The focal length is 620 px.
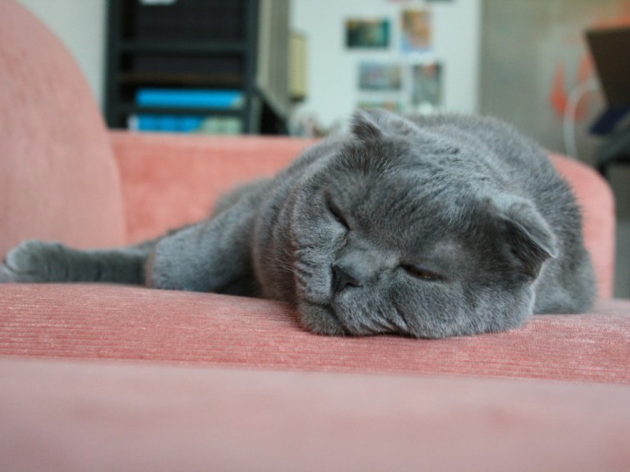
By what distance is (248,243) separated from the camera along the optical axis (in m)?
1.12

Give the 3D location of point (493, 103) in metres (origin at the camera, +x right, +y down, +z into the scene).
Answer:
(1.07, -0.79, 3.72)

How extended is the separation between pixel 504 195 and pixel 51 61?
1118 mm

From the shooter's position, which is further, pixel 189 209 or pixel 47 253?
pixel 189 209

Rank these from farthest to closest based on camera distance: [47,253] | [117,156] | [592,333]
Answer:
[117,156] → [47,253] → [592,333]

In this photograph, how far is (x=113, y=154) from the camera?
1890 millimetres

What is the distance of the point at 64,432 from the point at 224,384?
0.35 feet

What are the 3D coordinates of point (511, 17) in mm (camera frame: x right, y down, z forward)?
(1156, -1286, 3668)

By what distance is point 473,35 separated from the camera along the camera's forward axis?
3.77 m

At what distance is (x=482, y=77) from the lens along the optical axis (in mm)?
3734

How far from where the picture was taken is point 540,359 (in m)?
0.67

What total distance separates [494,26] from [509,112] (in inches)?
20.4

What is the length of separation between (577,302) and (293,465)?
0.85 m

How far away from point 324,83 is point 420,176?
10.5 ft

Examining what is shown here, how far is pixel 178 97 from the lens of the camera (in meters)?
2.62

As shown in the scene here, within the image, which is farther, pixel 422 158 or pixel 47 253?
pixel 47 253

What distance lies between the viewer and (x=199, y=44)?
2532 millimetres

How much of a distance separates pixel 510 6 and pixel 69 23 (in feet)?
8.33

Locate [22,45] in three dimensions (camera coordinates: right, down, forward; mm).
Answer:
(-610, -397, 1308)

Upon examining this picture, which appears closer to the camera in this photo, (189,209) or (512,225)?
(512,225)

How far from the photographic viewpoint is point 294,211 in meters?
0.89

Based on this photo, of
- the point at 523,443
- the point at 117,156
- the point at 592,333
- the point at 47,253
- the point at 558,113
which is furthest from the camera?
the point at 558,113

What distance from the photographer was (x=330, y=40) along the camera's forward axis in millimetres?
3900
